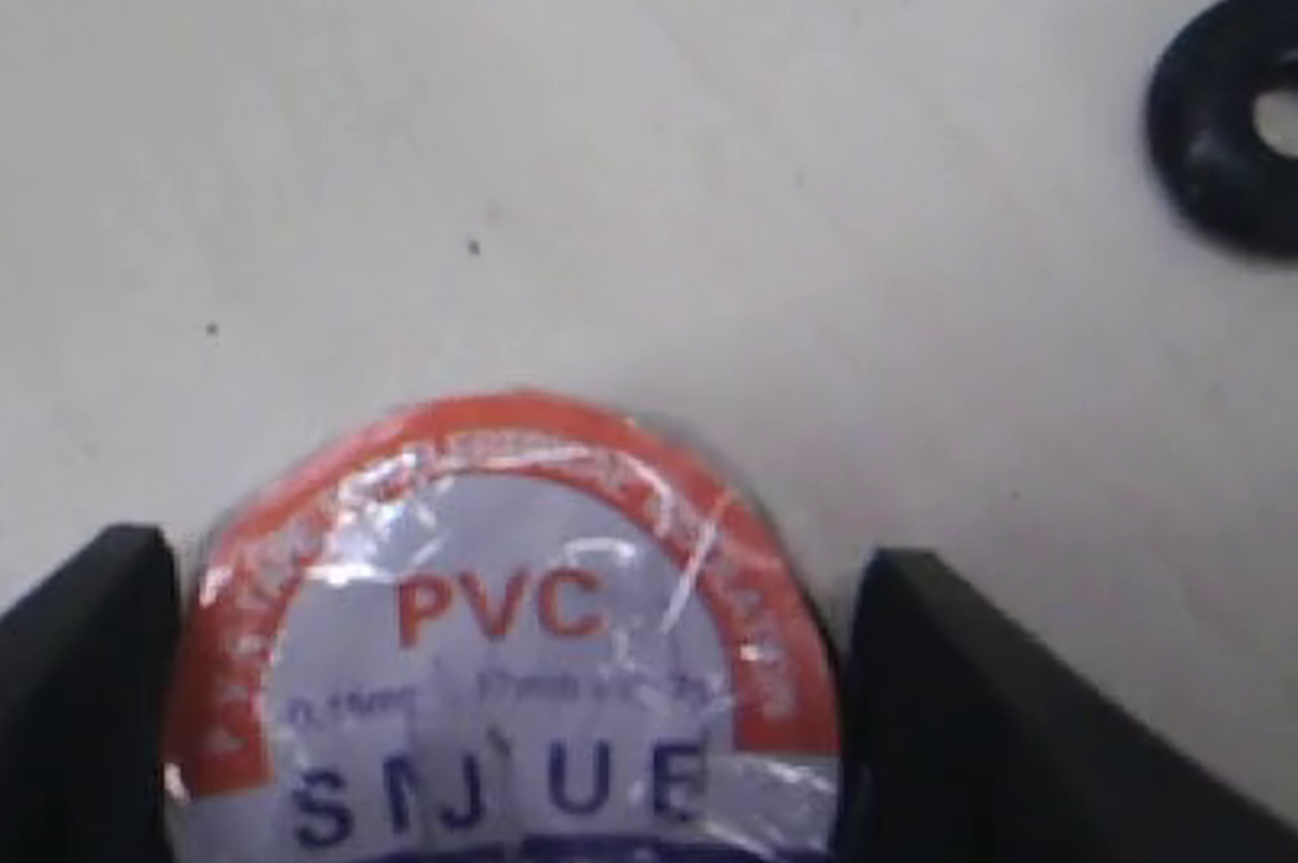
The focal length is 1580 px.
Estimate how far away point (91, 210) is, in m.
0.143
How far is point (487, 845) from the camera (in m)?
0.103
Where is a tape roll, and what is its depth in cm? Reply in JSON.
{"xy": [504, 742], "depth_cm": 10.4}
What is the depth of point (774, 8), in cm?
15.1
